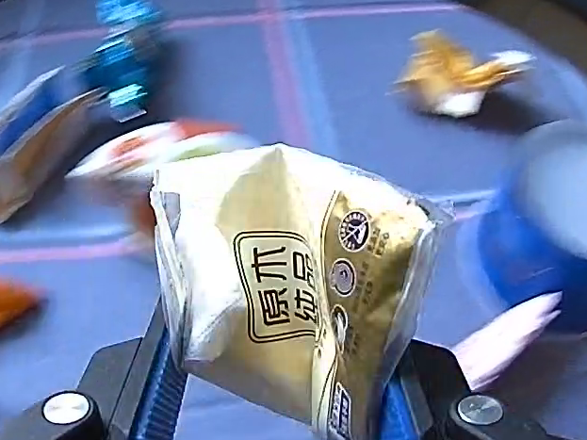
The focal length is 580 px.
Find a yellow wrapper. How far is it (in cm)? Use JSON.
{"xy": [293, 263], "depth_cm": 9.5}
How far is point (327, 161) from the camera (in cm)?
10.0
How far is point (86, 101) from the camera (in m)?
0.278
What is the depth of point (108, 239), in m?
0.252
